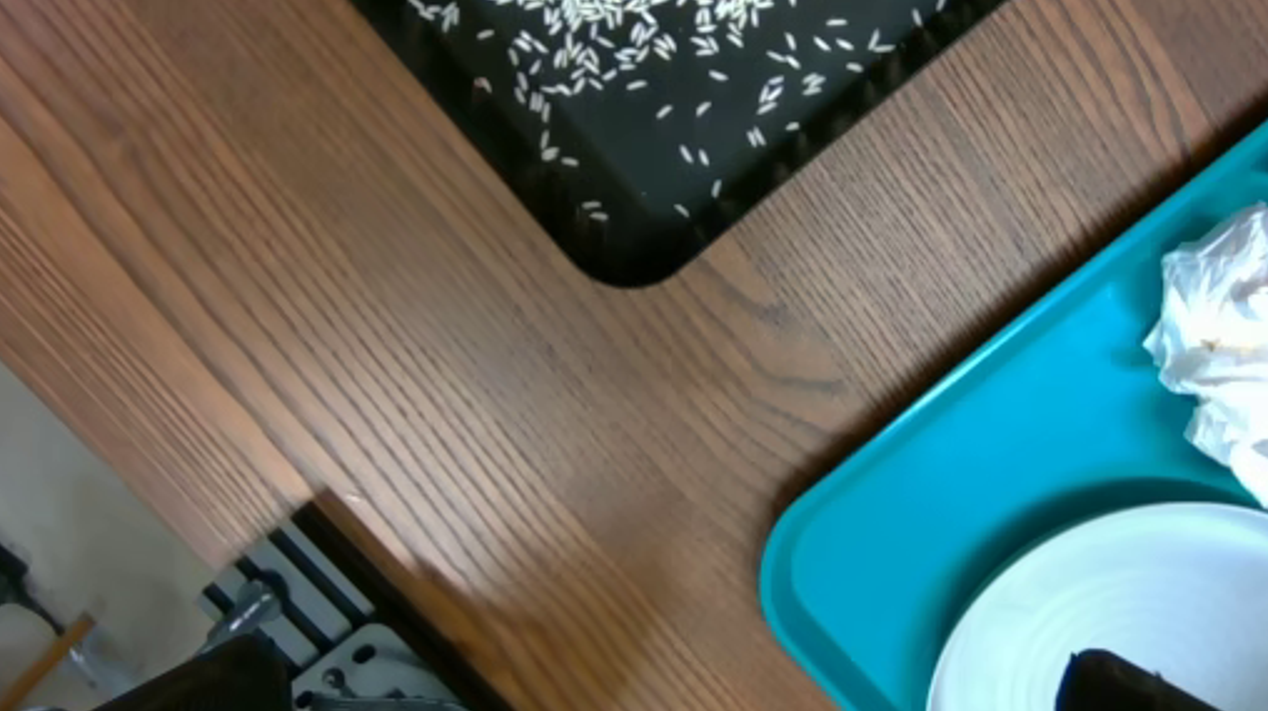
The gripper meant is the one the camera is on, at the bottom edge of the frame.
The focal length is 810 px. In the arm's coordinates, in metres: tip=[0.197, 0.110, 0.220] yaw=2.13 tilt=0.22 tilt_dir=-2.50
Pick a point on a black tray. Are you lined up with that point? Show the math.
Black tray: pixel (612, 170)
Going straight down, the gripper lands at: (683, 341)
Offset right in the picture ≈ -0.027 m
Offset up in the picture ≈ 0.064 m
Picture right, in the arm's axes = (cos(yaw), sin(yaw)) = (cos(2.13), sin(2.13)) = (-0.531, 0.848)
Picture up, in the arm's axes = (-sin(yaw), cos(yaw)) = (-0.848, -0.531)
Move = offset right * picture right + offset up * picture up = -0.027 * (-0.531, 0.848) + 0.064 * (-0.848, -0.531) = (-0.040, -0.057) m
New position = tip + move = (0.197, 0.110) + (-0.040, -0.057) = (0.157, 0.053) m
Distance to move = sqrt((-0.040)^2 + (-0.057)^2) = 0.070 m
Lined up (within 0.02 m)? 0.070 >= 0.02, so no
